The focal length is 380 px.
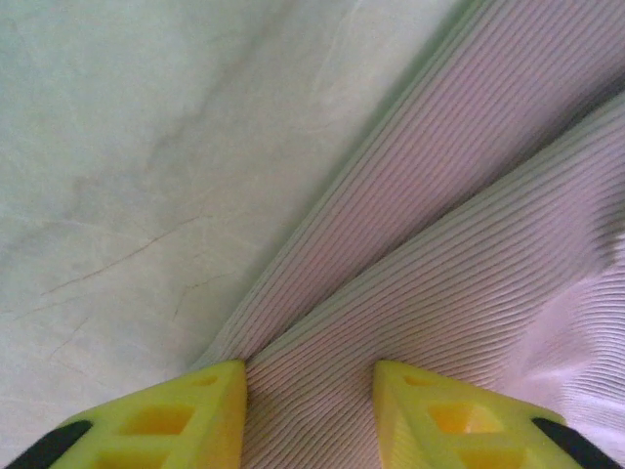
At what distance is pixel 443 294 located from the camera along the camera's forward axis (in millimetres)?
85

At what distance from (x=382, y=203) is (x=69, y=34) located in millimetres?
67

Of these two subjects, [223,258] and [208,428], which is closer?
[208,428]

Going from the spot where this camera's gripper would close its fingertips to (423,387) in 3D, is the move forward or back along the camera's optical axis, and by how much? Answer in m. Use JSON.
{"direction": "back", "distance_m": 0.018}

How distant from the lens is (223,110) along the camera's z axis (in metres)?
0.07

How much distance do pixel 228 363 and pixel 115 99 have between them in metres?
0.06

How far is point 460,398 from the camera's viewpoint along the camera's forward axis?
0.07 metres

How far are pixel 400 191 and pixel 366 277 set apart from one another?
21mm

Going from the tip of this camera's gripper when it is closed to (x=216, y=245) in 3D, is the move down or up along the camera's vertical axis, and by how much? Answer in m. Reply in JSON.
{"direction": "up", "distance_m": 0.033}

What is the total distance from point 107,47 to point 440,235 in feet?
0.24

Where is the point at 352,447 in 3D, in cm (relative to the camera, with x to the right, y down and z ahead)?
(1.2, 5.7, 10.3)

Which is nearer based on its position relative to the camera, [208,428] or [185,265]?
[208,428]

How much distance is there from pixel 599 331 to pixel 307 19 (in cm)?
10.5

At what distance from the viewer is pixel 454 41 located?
0.07m

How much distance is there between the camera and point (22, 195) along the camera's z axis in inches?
3.04

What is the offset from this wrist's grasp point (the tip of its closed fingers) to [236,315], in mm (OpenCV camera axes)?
(-18, -15, 3)

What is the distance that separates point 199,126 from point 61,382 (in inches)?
3.20

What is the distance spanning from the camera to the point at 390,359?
0.301 feet

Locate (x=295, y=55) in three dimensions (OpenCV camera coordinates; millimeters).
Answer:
(-2, -33, 70)

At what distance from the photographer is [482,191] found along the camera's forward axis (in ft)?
0.27

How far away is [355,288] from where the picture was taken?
86 millimetres

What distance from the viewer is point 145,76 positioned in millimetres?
69

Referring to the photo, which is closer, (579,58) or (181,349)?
(579,58)

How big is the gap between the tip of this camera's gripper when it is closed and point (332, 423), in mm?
16

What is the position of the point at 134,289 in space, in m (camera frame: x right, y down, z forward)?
(-0.041, 0.013, 0.091)
